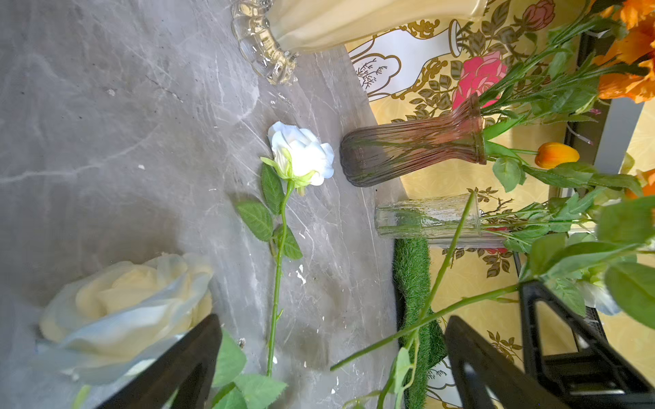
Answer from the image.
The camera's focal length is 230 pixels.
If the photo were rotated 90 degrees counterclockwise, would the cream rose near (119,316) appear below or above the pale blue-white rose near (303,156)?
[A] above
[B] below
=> [B]
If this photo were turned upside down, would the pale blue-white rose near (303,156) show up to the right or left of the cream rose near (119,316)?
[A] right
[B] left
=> [B]
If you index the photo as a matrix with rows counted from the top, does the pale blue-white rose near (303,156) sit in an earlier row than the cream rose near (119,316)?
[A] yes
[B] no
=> [A]
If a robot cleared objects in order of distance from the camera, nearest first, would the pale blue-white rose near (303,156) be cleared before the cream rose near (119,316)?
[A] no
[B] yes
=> [A]
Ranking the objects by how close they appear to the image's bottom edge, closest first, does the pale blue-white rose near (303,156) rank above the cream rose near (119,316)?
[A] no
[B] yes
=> [A]
